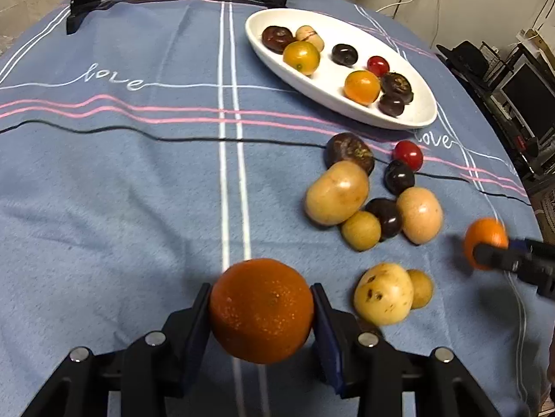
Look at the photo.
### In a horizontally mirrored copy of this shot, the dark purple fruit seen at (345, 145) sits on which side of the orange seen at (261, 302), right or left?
Left

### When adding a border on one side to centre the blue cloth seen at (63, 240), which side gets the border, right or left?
Left

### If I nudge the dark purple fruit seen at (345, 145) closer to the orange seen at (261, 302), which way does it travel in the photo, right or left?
Left

